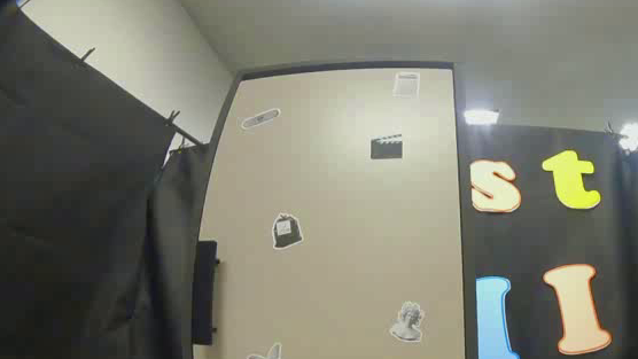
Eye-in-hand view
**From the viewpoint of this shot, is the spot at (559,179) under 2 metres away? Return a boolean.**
True

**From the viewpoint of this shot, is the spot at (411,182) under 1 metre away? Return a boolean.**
True

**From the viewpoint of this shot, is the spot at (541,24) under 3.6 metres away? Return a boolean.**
True

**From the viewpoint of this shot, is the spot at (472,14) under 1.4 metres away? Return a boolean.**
False

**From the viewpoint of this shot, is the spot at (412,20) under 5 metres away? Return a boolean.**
True

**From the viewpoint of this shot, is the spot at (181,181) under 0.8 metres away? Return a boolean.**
False

